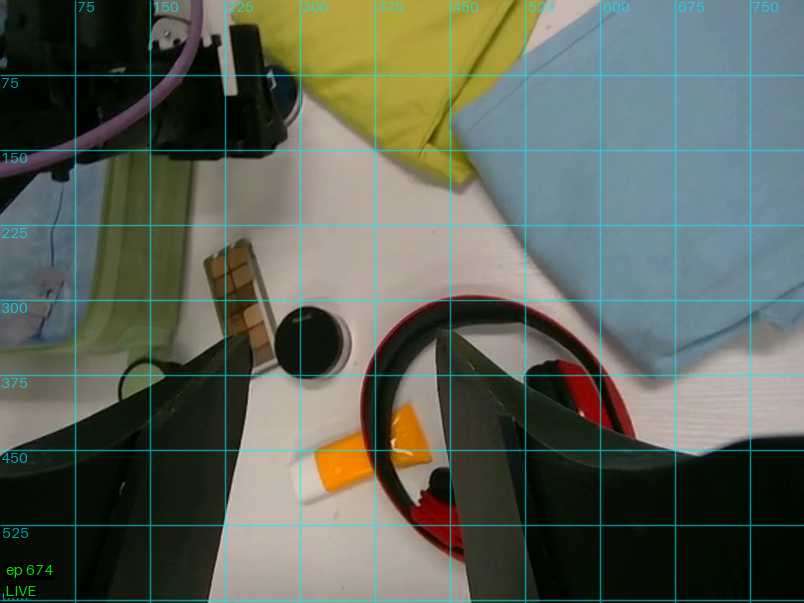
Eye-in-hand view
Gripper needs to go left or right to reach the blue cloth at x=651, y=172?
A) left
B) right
B)
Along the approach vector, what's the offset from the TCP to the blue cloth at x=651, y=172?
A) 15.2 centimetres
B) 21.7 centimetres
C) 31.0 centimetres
B)
